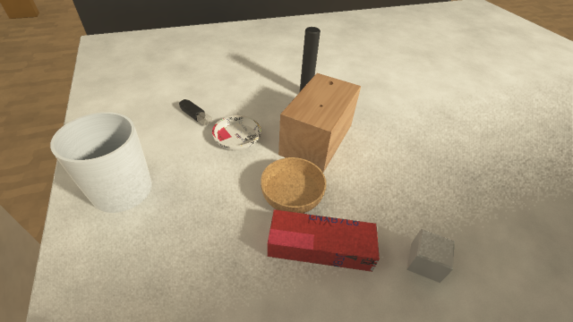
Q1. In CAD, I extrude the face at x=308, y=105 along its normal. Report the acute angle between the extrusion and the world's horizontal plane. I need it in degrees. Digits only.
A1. 90

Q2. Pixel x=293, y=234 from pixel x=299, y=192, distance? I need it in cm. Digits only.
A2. 6

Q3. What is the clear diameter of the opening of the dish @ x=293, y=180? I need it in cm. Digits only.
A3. 6

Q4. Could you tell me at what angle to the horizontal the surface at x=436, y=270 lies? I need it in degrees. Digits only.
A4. 90

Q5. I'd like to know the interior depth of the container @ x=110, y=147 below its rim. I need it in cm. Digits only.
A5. 6

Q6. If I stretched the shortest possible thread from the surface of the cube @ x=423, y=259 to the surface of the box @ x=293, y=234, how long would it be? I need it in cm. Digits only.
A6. 3

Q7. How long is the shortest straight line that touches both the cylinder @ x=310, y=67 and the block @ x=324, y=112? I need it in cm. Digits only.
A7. 3

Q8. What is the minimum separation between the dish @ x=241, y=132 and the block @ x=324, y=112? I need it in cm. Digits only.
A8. 3

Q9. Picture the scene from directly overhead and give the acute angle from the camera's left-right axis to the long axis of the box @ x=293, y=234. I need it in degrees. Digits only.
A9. 7

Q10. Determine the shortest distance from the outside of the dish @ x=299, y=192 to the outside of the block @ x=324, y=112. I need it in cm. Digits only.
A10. 1

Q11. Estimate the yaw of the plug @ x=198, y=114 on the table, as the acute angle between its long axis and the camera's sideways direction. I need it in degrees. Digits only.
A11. 42

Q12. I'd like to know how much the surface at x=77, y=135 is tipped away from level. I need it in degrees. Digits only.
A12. 88

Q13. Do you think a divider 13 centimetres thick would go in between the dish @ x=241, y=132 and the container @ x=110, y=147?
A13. No

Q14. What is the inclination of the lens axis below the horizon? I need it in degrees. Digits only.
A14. 46

